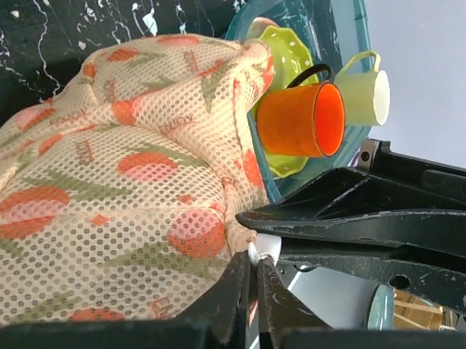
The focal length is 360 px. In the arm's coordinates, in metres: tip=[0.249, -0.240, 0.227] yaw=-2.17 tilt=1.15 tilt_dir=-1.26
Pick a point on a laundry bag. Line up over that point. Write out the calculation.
Laundry bag: at (102, 174)
Spot straight below the gripper: (218, 255)
Error right in the picture ≈ -0.034 m
Error up in the picture ≈ 0.035 m
Picture right, in the arm's axes = (cos(yaw), sin(yaw)) = (cos(-2.17), sin(-2.17)) = (-0.564, -0.826)
Picture up, in the arm's axes = (-sin(yaw), cos(yaw)) = (0.826, -0.564)
Move = error right * picture right + error up * picture up = -0.034 * (-0.564, -0.826) + 0.035 * (0.826, -0.564) = (0.048, 0.008) m
Goal = tip + move = (0.249, -0.240) + (0.048, 0.008) = (0.297, -0.232) m
Length of the move = sqrt(0.048^2 + 0.008^2) = 0.049 m
Lined up before moving (within 0.02 m)? 0.049 >= 0.02, so no
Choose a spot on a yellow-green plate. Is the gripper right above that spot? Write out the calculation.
Yellow-green plate: at (283, 165)
Spot straight below the gripper: (218, 255)
Error right in the picture ≈ 0.312 m
Error up in the picture ≈ 0.068 m
Picture right, in the arm's axes = (cos(yaw), sin(yaw)) = (cos(-2.17), sin(-2.17)) = (-0.564, -0.826)
Picture up, in the arm's axes = (-sin(yaw), cos(yaw)) = (0.826, -0.564)
Move = error right * picture right + error up * picture up = 0.312 * (-0.564, -0.826) + 0.068 * (0.826, -0.564) = (-0.120, -0.296) m
Goal = tip + move = (0.249, -0.240) + (-0.120, -0.296) = (0.129, -0.536) m
Length of the move = sqrt((-0.120)^2 + (-0.296)^2) = 0.319 m
Lined up (within 0.02 m)? 0.319 >= 0.02, so no
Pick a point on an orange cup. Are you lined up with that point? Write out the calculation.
Orange cup: at (301, 118)
Spot straight below the gripper: (218, 255)
Error right in the picture ≈ 0.249 m
Error up in the picture ≈ 0.113 m
Picture right, in the arm's axes = (cos(yaw), sin(yaw)) = (cos(-2.17), sin(-2.17)) = (-0.564, -0.826)
Picture up, in the arm's axes = (-sin(yaw), cos(yaw)) = (0.826, -0.564)
Move = error right * picture right + error up * picture up = 0.249 * (-0.564, -0.826) + 0.113 * (0.826, -0.564) = (-0.047, -0.269) m
Goal = tip + move = (0.249, -0.240) + (-0.047, -0.269) = (0.202, -0.509) m
Length of the move = sqrt((-0.047)^2 + (-0.269)^2) = 0.273 m
Lined up (within 0.02 m)? 0.273 >= 0.02, so no
